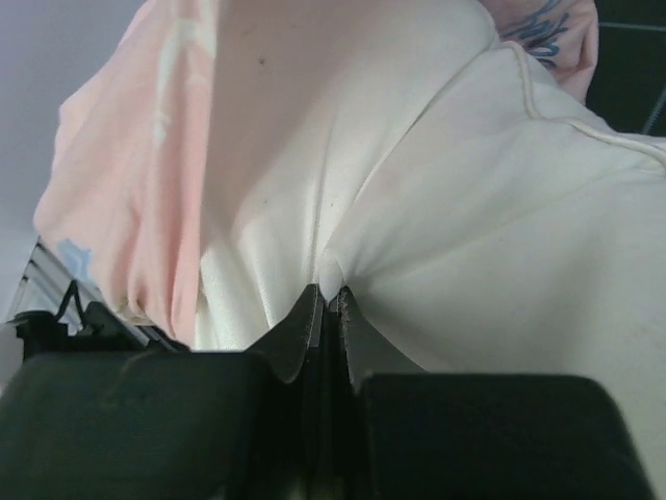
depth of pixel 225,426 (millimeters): 36
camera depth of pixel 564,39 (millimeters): 266
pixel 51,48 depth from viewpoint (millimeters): 566
